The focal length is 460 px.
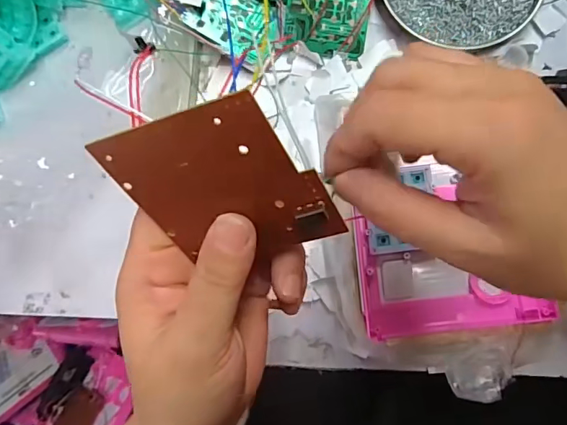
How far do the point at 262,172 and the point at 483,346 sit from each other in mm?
226

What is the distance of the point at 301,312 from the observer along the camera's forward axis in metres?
0.369

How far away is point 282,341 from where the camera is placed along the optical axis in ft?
1.221

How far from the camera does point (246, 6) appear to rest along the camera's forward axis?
37.9 cm

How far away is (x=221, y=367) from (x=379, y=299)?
160mm

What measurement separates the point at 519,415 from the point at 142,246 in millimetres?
312

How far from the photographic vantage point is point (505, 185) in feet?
0.435

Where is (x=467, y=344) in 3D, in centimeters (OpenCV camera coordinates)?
(12.9, 9.1, 30.9)

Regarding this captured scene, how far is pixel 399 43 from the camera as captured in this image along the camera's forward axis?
365 millimetres

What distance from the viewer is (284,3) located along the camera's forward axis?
36.5 cm

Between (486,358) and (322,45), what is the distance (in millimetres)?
271

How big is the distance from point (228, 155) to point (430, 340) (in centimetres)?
21.9

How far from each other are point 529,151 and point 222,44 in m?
0.303

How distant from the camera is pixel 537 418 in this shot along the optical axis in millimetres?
337

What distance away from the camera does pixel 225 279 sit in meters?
0.190

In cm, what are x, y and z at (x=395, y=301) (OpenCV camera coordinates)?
(8.3, 6.4, 33.0)

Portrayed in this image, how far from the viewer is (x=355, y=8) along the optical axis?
0.358 meters

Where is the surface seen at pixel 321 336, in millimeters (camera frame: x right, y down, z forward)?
(33, 95, 366)
